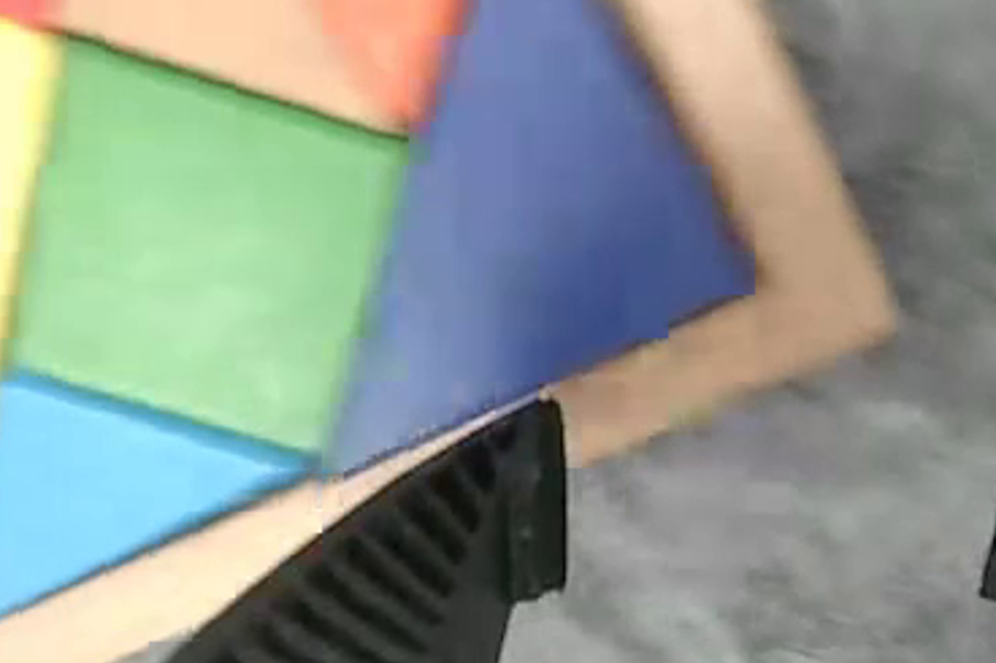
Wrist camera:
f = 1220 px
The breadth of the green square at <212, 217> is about 3.5 cm.
